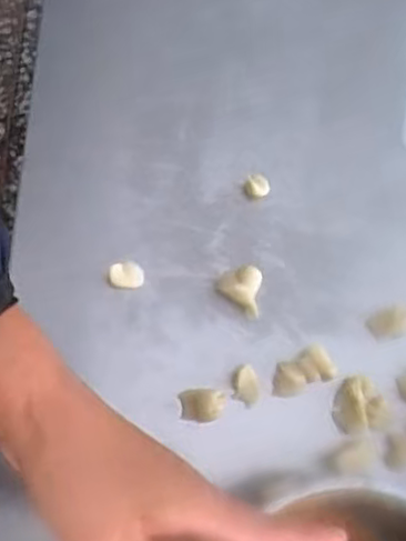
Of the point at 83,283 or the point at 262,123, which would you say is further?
the point at 262,123

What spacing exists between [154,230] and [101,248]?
0.134ft

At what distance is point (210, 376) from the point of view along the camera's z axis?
516 millimetres

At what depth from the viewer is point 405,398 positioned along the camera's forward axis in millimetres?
541

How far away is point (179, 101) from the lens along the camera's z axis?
56.8 centimetres

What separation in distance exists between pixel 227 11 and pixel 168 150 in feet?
0.452

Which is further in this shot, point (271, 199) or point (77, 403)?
point (271, 199)

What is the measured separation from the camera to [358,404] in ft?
1.694

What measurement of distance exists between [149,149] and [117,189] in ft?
0.133

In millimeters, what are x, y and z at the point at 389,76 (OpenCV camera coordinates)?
(150, -158, 602)

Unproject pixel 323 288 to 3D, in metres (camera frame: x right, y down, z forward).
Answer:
(0.087, 0.012, 0.547)

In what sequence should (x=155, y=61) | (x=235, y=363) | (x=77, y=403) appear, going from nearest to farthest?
(x=77, y=403) < (x=235, y=363) < (x=155, y=61)

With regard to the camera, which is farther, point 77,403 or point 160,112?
point 160,112

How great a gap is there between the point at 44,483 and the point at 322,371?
26.6 centimetres

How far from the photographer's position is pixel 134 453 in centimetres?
29.6

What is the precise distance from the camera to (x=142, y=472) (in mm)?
296

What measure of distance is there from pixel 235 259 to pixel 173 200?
2.48 inches

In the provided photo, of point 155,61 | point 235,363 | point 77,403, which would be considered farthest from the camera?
point 155,61

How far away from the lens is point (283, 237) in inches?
21.77

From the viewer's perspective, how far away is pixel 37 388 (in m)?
0.289

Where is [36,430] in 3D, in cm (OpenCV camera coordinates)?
(-6.6, 6.2, 28.8)

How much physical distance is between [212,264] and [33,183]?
0.467 feet

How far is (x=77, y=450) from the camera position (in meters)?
0.290
